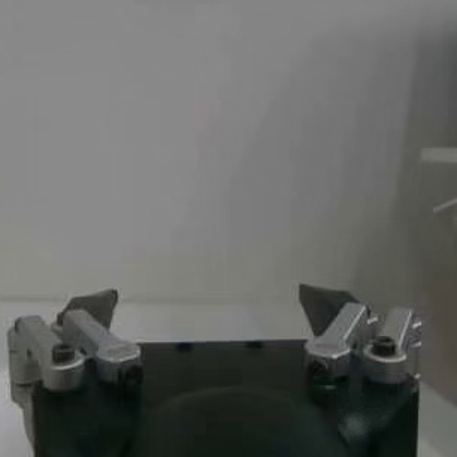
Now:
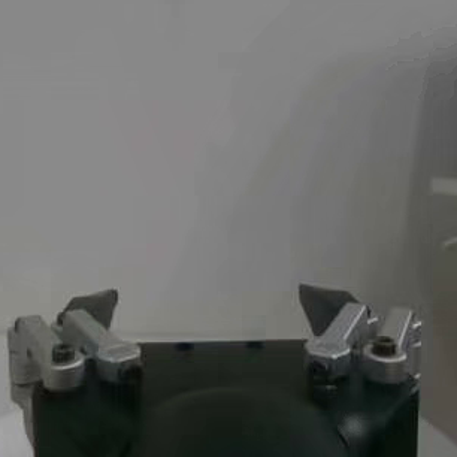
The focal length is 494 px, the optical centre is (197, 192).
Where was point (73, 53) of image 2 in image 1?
[70, 23]
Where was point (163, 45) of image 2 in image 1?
[158, 16]
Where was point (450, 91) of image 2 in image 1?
[440, 64]
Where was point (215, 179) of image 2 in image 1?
[210, 150]
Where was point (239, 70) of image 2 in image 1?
[233, 42]
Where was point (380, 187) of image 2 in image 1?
[371, 158]
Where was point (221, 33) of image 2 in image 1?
[216, 5]
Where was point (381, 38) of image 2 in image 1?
[373, 10]
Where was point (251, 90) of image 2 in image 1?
[245, 61]
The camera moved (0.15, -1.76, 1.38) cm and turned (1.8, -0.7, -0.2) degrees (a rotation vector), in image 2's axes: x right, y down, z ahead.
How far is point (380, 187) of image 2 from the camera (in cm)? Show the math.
Same point in image 1: (371, 158)
Lens distortion: small
Corrected for the turn = (371, 158) rotated by (-1.8, 0.7, 0.2) degrees = (378, 174)
Parallax in y = 174 - 187 = -13 px
Pixels from centre = 174 - 192 = -18 px
Depth = (focal length * move down - pixels from centre * move ahead) / parallax = (494 * (-1.76) - (-18) * 1.38) / (-13) = (-869.44 - (-24.84)) / (-13) = -844.6 / (-13) = 65.0 cm
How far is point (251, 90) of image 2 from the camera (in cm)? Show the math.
Same point in image 1: (245, 61)
Lens distortion: small
Corrected for the turn = (245, 61) rotated by (-1.8, 0.7, 0.2) degrees = (251, 78)
Parallax in y = 78 - 90 = -12 px
Pixels from centre = 78 - 192 = -114 px
Depth = (focal length * move down - pixels from centre * move ahead) / parallax = (494 * (-1.76) - (-114) * 1.38) / (-12) = (-869.44 - (-157.32)) / (-12) = -712.12 / (-12) = 59.3 cm
